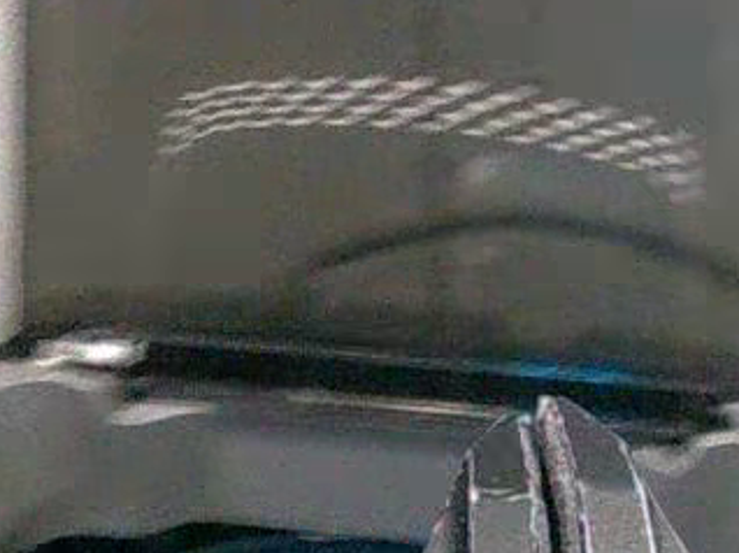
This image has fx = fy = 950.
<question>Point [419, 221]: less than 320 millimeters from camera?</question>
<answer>No</answer>
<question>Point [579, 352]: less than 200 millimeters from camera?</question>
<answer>No</answer>
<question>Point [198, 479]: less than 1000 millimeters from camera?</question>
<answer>Yes</answer>
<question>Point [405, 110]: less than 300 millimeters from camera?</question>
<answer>No</answer>
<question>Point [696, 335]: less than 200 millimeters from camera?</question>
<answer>No</answer>
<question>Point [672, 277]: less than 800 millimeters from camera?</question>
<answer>Yes</answer>
